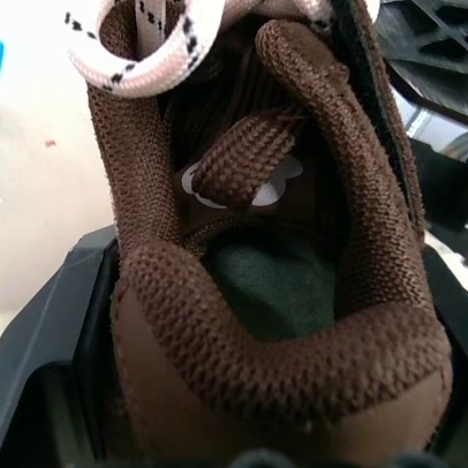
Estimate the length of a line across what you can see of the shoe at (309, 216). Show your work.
Physical span ≈ 4.5 cm
Edge pixels: (118, 233), (421, 207)
Span in the image = √((421 − 118)² + (233 − 207)²) = 304 px
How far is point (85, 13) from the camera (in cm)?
6.9
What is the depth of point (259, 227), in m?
0.08
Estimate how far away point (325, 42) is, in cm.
6.8
